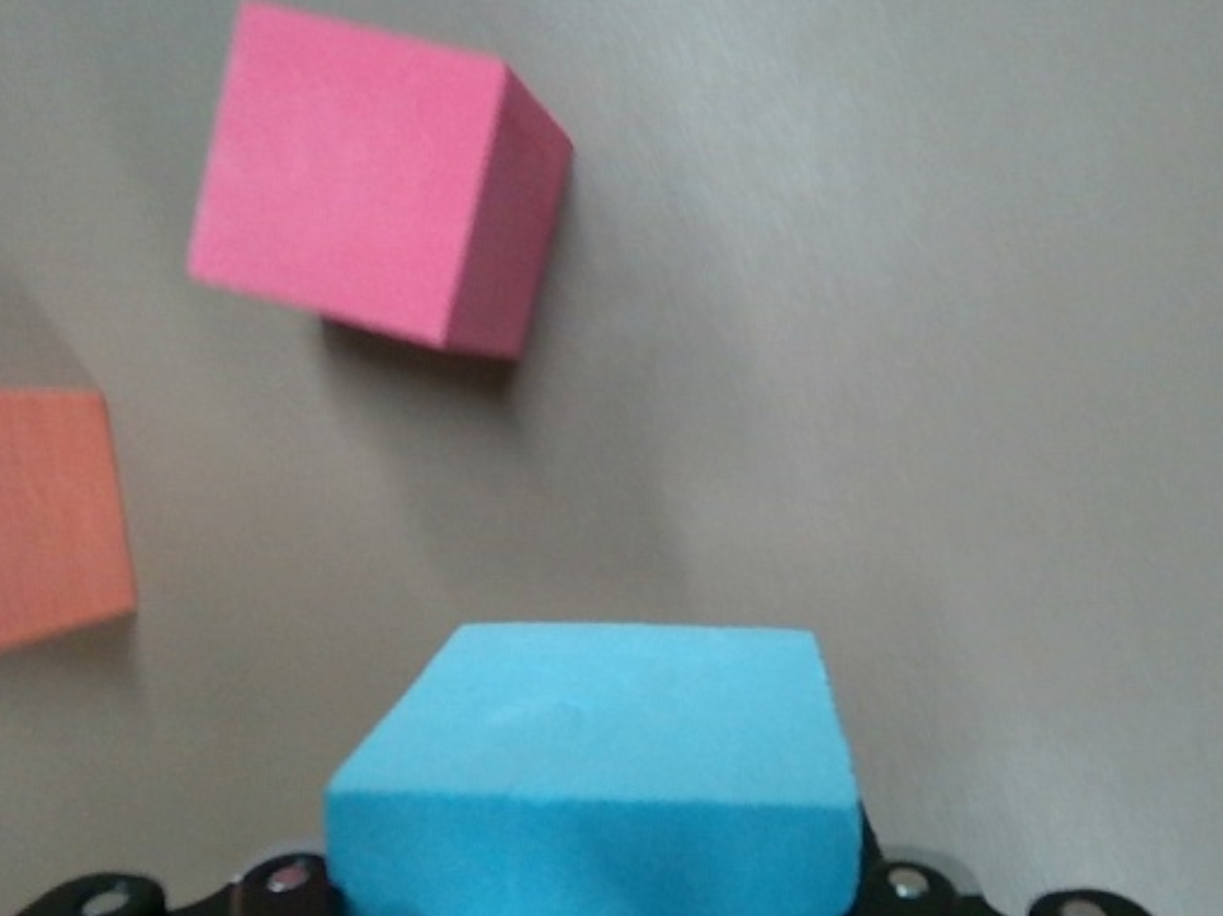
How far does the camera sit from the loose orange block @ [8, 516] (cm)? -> Around 22.8 centimeters.
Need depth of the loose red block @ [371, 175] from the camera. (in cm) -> The depth is 19.5 centimeters.
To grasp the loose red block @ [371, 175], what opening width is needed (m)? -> Looks like 0.083 meters.
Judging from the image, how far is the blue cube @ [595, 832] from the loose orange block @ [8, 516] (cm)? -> Close to 20.1 centimeters.
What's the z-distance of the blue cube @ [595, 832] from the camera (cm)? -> The camera is 10.5 centimeters from the blue cube @ [595, 832].
